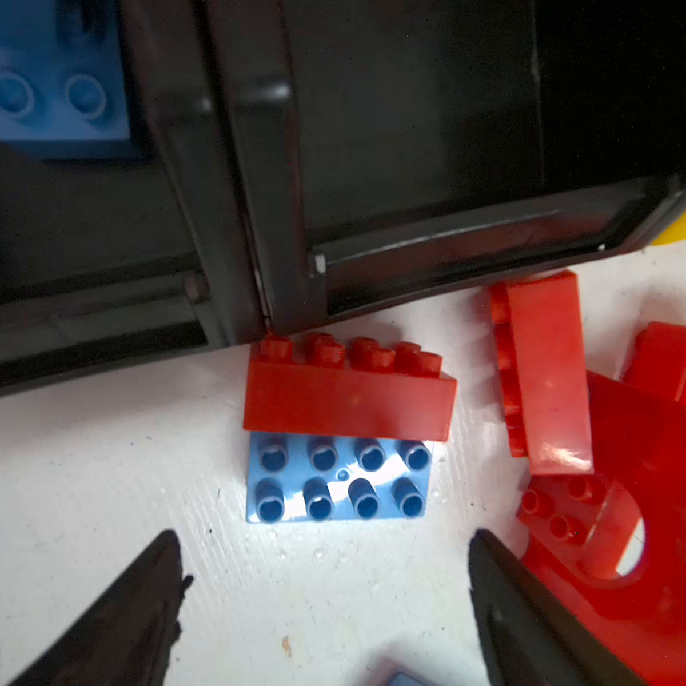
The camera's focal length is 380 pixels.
1. Across and up/down, how far is the studs-up blue brick @ (49,48) from where the TCP is pointing? (Unit: m)
Left 0.066 m / up 0.104 m
2. How far ahead along the tool axis is the blue plastic studded brick @ (316,477) from the TCP? (Unit: m)
~0.032 m
3. How deep is the studs-up blue brick @ (49,48) relative to the fingertips, in the gripper's pointing direction? (Unit: m)
~0.049 m
4. Gripper pointing at the blue plastic studded brick @ (316,477) with under 0.02 m of offset from its axis?
Yes
